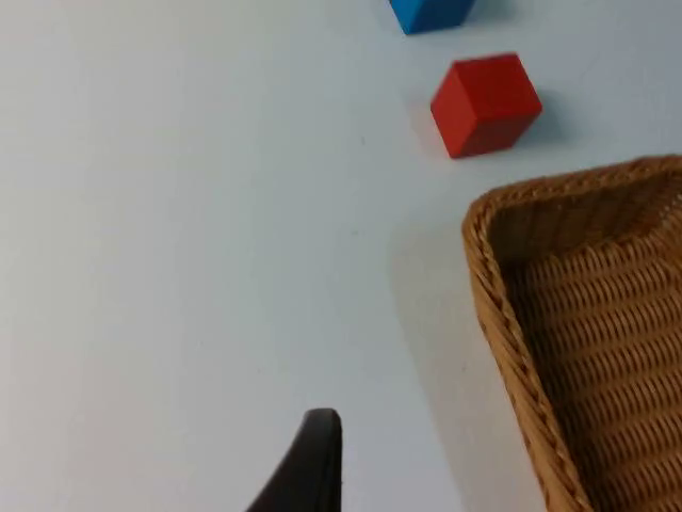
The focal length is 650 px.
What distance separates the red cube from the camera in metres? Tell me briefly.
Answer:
The distance from the camera to the red cube is 0.440 metres.
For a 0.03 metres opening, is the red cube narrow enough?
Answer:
No.
